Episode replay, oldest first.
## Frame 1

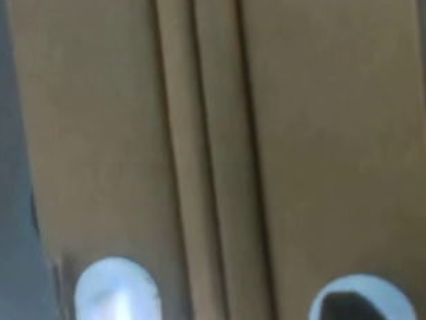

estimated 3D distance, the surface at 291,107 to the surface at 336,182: 13 mm
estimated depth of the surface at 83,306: 143 mm
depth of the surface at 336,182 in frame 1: 127 mm
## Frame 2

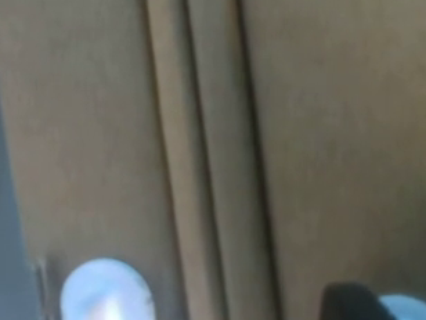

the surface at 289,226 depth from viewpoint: 120 mm
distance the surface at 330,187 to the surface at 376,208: 7 mm
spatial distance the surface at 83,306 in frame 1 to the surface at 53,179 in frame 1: 23 mm
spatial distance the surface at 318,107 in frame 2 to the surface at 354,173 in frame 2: 10 mm
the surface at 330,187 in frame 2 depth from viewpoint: 118 mm
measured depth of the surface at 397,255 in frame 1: 125 mm
